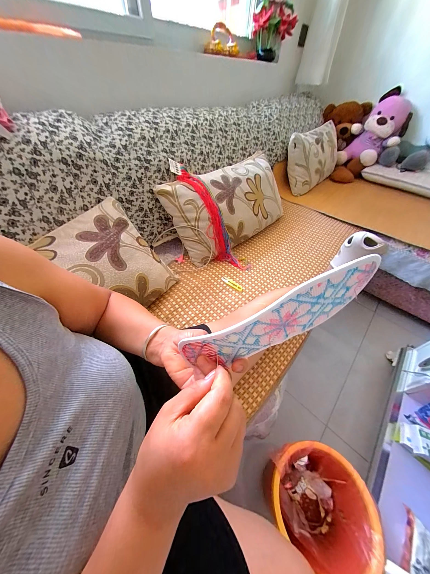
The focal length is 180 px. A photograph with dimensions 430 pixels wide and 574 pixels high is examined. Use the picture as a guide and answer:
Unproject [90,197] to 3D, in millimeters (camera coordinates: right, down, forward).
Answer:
(-401, -288, 594)

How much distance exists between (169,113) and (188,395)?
1.062m

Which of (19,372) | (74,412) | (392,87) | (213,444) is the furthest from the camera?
(392,87)

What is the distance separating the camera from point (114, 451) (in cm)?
21.9

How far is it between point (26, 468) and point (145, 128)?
0.935 m

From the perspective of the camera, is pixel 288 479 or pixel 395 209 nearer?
pixel 288 479

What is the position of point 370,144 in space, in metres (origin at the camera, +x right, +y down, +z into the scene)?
(1.222, -1.118, 1.458)

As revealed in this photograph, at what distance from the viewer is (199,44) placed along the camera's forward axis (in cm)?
96.3

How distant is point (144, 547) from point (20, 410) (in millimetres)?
154

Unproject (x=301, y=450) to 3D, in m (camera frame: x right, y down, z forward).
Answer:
(0.257, 0.487, 0.552)

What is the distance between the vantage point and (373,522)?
0.456 metres

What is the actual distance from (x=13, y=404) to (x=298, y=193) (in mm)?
1555

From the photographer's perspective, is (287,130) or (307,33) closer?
(287,130)

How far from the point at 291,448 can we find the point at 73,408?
2.021ft

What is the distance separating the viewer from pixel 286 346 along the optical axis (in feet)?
1.930

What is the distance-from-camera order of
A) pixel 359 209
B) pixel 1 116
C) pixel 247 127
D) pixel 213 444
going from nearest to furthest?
pixel 213 444, pixel 1 116, pixel 247 127, pixel 359 209

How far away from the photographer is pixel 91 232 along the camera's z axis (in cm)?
53.3

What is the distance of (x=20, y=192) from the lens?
0.494m

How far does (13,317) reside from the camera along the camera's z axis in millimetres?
182

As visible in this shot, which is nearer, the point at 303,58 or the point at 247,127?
the point at 247,127

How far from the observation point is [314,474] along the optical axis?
0.599 meters

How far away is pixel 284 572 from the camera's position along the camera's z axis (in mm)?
281

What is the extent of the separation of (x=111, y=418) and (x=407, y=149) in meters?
2.182
